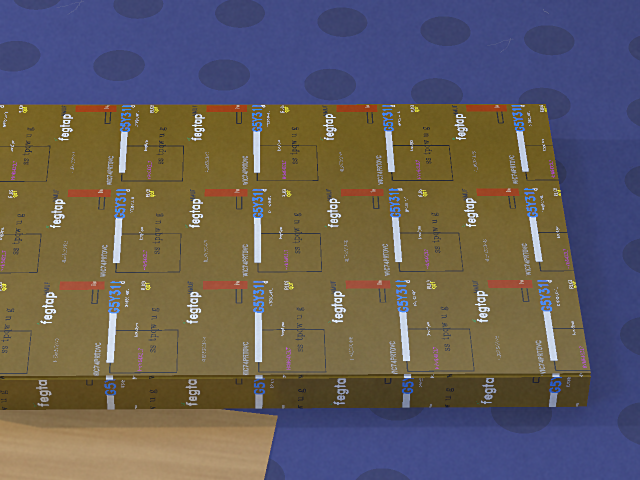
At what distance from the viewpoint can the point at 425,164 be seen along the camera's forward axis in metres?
0.92

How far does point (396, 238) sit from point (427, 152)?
2.22 inches

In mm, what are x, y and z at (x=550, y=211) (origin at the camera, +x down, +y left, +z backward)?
(-12, -93, -899)

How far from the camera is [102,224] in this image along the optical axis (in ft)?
2.91

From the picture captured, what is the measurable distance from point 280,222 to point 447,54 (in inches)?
6.19

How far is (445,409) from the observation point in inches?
33.02

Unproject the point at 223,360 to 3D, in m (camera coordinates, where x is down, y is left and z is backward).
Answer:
(0.045, 0.036, -0.831)

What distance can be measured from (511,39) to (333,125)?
121mm

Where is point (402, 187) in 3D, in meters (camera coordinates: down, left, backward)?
(-0.021, -0.034, -0.909)

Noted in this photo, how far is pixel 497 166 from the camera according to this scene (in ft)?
3.02

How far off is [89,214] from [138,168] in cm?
3.4

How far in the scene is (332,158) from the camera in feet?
3.02

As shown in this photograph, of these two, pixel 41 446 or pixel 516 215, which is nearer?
pixel 41 446

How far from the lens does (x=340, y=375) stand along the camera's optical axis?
828 millimetres

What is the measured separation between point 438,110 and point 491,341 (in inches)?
5.59

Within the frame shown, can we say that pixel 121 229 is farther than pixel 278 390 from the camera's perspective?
Yes

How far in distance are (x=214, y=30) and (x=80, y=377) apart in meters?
0.24

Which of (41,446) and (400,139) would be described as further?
(400,139)

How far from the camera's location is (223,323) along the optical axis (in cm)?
84.6

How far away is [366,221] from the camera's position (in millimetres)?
893

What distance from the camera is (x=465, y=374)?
2.720 feet
